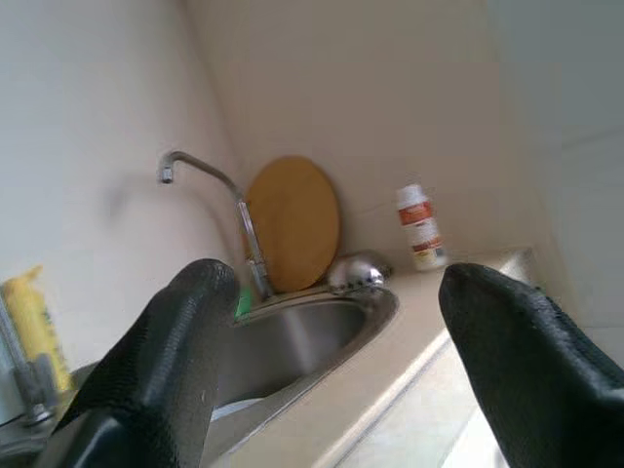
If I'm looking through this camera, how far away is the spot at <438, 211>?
about 63.0 cm
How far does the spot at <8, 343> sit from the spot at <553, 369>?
about 61.7 cm
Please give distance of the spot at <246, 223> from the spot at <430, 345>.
about 59.7 cm
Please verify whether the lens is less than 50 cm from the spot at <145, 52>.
nope
